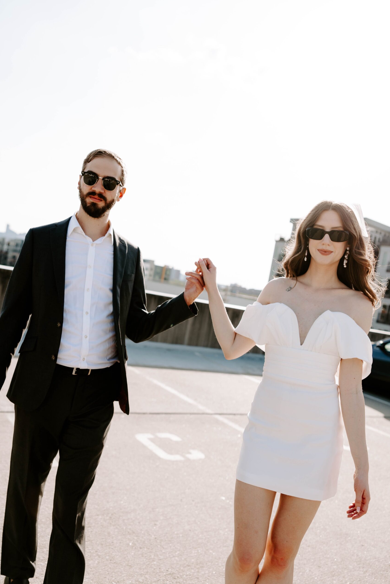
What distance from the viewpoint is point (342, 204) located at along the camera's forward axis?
104 inches

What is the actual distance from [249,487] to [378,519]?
2.68 metres

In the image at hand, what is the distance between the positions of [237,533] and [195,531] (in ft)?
4.83

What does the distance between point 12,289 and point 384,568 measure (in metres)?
3.09

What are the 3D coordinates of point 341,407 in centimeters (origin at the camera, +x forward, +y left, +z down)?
(241, -70, 55)

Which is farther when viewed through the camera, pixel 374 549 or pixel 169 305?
pixel 374 549

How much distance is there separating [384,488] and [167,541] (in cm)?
276

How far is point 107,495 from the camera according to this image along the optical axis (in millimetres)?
3896

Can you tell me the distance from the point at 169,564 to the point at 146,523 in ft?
1.64

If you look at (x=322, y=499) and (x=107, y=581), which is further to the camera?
(x=107, y=581)

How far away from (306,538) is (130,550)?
4.52 ft

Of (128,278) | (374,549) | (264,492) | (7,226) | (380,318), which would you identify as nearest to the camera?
(264,492)

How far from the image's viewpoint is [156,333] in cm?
296

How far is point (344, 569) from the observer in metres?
3.38

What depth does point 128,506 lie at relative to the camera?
12.4 ft

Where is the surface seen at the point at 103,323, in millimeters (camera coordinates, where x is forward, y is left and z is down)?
(2621, 476, 165)

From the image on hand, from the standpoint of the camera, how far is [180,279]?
19.7 meters

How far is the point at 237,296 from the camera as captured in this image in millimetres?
18907

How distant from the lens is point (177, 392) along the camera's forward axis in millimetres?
7777

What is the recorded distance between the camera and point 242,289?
1848 centimetres

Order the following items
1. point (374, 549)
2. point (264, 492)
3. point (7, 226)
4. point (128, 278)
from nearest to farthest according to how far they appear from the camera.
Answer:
1. point (264, 492)
2. point (128, 278)
3. point (374, 549)
4. point (7, 226)

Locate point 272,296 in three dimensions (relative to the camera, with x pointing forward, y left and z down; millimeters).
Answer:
(2680, -412, 25)

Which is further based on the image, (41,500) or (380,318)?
(380,318)
